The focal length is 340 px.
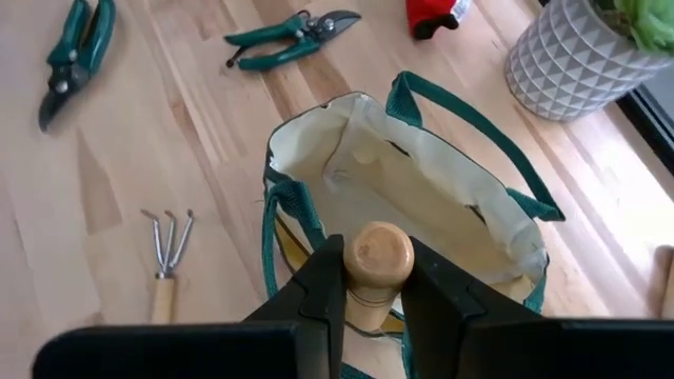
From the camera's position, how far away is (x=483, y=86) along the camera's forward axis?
1.411 feet

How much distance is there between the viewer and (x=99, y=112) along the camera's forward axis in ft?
1.156

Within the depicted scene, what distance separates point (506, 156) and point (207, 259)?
34.5cm

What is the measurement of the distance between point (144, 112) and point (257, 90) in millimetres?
120

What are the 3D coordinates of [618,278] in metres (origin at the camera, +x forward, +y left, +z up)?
(0.374, -0.304, -0.098)

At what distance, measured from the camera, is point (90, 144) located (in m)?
0.341

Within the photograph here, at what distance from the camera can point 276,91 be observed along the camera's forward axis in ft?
1.273

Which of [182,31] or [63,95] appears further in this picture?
[182,31]

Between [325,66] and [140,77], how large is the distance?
0.675ft

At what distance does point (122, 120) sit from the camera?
35.3cm

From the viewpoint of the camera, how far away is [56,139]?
338 millimetres

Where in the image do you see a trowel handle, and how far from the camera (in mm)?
(380, 261), 84 mm

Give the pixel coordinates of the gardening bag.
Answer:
[410, 211]

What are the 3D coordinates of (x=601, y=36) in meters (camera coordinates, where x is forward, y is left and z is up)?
(0.313, -0.239, 0.142)

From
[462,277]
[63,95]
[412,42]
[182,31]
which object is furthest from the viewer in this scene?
[412,42]

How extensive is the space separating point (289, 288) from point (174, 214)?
30.3 centimetres

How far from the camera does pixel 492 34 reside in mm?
458

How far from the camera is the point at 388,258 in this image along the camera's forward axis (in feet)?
0.279
